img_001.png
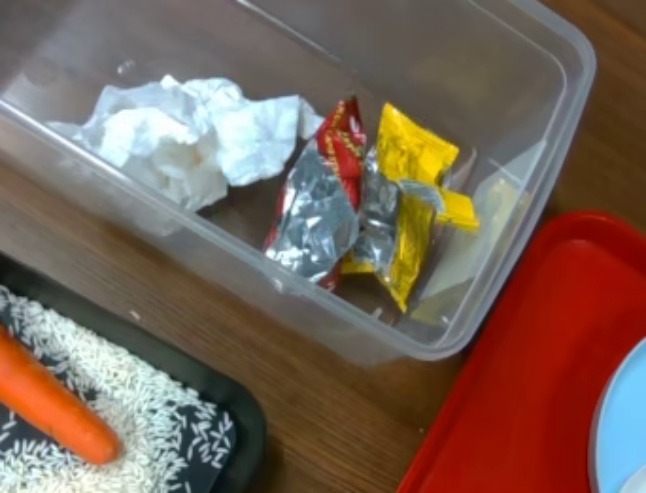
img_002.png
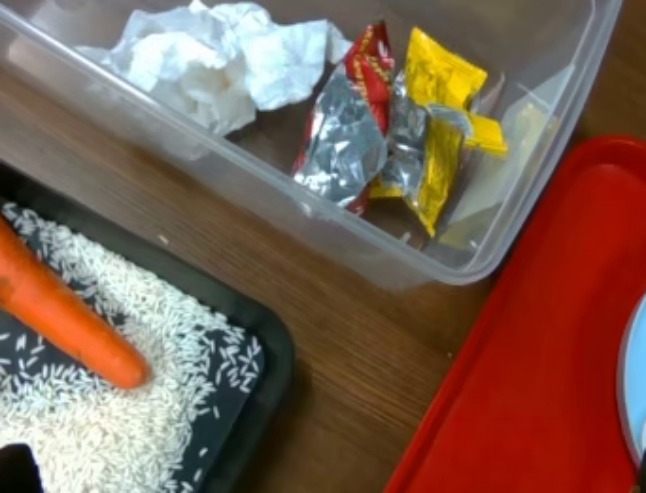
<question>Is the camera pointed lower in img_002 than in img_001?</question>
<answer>Yes</answer>
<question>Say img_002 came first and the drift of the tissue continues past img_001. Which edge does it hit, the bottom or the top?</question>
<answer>The bottom</answer>
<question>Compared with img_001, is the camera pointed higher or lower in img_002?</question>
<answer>Lower</answer>
